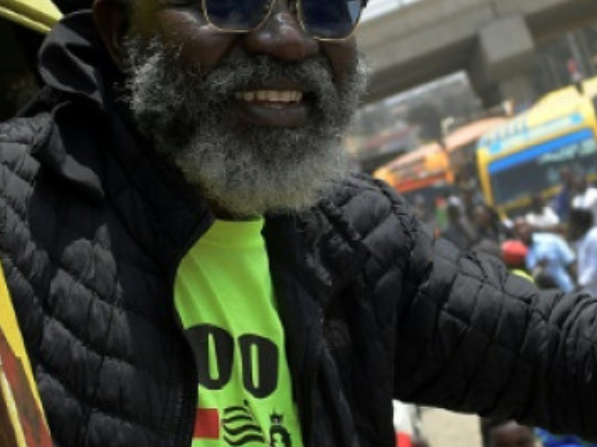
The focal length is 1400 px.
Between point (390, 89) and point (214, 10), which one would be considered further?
point (390, 89)

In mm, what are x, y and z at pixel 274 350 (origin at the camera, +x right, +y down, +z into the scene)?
(-29, 161, 1798)

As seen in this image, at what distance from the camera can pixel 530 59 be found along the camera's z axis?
113 feet

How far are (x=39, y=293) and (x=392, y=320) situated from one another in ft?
1.87

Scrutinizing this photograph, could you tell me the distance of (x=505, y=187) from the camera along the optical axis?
68.9 ft

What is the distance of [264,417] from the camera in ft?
5.71

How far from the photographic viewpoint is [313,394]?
1784 mm

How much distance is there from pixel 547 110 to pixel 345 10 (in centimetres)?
2051

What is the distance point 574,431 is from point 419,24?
3275 centimetres

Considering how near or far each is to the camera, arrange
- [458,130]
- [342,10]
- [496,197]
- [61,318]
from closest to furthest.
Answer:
[61,318]
[342,10]
[496,197]
[458,130]

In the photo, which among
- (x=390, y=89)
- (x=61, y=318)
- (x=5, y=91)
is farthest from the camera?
(x=390, y=89)

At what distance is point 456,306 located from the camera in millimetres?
1987

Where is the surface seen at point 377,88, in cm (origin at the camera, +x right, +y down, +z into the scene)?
(235, -403, 4164)

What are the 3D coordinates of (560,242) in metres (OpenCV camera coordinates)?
(2.28, 0.17, 12.04)

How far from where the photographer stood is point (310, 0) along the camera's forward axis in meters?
1.86

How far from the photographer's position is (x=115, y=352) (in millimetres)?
1588

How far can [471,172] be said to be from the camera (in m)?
30.4

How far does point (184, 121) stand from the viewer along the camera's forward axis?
5.91 feet

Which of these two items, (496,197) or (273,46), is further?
(496,197)

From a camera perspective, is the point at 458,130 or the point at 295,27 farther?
the point at 458,130

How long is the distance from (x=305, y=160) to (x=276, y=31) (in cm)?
17

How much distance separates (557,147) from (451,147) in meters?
12.2

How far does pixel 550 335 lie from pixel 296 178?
434mm
